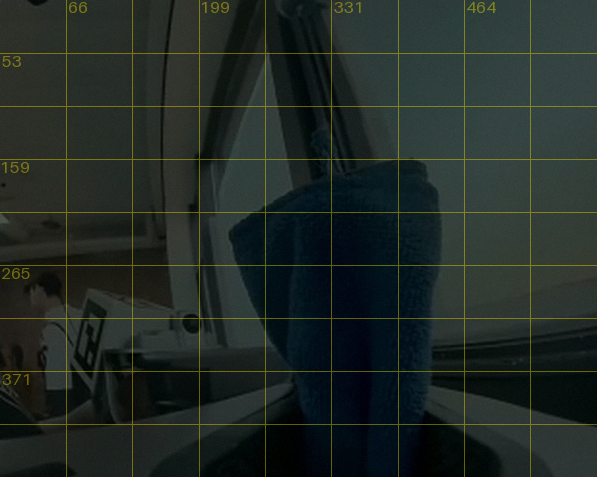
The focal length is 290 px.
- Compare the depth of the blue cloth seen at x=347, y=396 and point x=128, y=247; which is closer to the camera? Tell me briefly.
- The blue cloth seen at x=347, y=396, I think.
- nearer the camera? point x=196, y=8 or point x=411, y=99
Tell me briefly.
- Closer: point x=411, y=99
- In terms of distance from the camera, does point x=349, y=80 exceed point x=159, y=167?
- No.
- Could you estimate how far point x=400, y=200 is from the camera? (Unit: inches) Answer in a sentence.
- It's 3.0 inches away.
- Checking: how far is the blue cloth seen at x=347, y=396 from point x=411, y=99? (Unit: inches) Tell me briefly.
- About 17.5 inches, straight-line.
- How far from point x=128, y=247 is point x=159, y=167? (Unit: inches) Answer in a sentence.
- They're about 60.5 inches apart.
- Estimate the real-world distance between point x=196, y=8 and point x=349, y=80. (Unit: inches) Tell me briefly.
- Somewhere around 47.1 inches.
